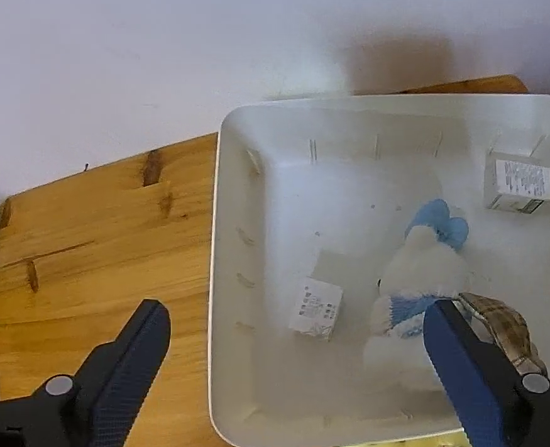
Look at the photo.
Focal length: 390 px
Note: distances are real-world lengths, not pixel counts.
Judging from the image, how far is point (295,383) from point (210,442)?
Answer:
8 centimetres
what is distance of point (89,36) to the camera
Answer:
23 centimetres
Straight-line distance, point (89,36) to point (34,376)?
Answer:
30 centimetres
